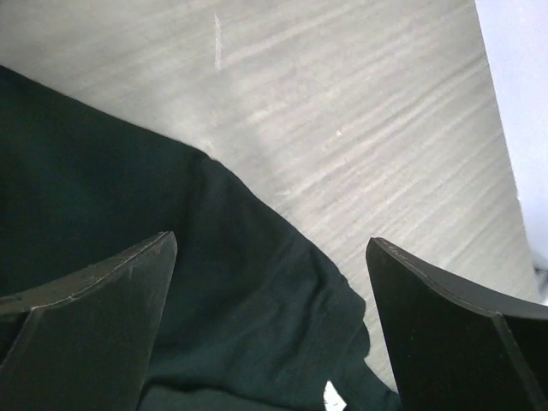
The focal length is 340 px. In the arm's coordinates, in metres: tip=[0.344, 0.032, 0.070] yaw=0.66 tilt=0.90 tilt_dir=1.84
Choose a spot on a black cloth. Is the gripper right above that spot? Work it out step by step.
Black cloth: at (261, 324)
Spot straight below the gripper: (231, 230)
Gap right in the image ≈ 0.021 m
Gap up in the image ≈ -0.063 m
Image right, in the arm's axes = (cos(yaw), sin(yaw)) = (cos(0.66), sin(0.66)) = (0.790, 0.613)
Image up, in the arm's axes = (-sin(yaw), cos(yaw)) = (-0.613, 0.790)
Move = gap right * image right + gap up * image up = 0.021 * (0.790, 0.613) + (-0.063) * (-0.613, 0.790) = (0.055, -0.037) m
Target = tip + move = (0.344, 0.032) + (0.055, -0.037) = (0.399, -0.005) m
Distance to move = sqrt(0.055^2 + (-0.037)^2) = 0.066 m
Lined up (within 0.02 m)? 0.066 >= 0.02, so no
